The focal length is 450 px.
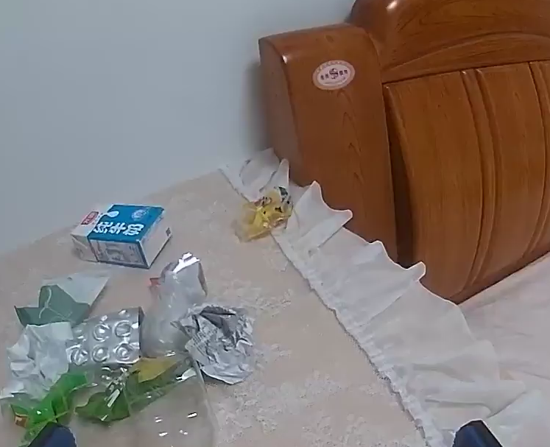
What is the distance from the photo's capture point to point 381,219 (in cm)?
65.4

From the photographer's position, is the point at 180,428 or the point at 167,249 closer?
the point at 180,428

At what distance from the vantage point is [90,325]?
0.389 meters

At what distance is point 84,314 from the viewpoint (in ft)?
1.376

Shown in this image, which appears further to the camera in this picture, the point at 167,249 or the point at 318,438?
the point at 167,249

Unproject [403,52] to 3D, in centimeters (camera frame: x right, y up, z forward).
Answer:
(17.6, 24.1, 58.1)

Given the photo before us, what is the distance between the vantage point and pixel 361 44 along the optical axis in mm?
554

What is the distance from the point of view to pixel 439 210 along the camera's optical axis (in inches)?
25.46

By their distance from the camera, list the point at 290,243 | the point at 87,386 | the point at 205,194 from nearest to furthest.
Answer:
1. the point at 87,386
2. the point at 290,243
3. the point at 205,194

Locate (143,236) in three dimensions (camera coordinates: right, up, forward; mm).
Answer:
(-143, -12, 482)

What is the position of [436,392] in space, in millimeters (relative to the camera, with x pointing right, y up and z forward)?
(128, -128, 319)

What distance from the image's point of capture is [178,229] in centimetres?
55.4

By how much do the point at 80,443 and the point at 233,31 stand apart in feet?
1.696

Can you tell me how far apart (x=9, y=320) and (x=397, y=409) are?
1.408 feet

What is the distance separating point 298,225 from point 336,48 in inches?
9.10

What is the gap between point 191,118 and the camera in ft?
1.993

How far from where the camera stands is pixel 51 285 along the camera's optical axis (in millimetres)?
424

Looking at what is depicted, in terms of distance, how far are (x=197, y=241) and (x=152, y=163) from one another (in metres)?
0.156

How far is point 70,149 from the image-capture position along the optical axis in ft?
1.806

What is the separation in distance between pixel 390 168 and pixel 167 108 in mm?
317

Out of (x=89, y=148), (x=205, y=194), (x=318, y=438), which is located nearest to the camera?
(x=318, y=438)

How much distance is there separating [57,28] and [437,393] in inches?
22.01

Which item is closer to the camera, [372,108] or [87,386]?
[87,386]
